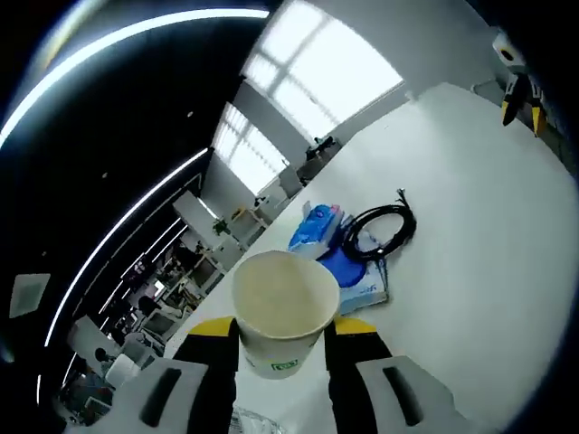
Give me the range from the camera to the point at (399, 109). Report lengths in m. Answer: 1.184
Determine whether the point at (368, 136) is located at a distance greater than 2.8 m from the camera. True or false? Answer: false
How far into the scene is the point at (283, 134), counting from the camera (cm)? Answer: 308.4
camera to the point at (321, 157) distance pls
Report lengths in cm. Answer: 234.9
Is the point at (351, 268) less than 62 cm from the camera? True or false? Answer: true
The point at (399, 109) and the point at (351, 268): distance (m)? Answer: 1.650
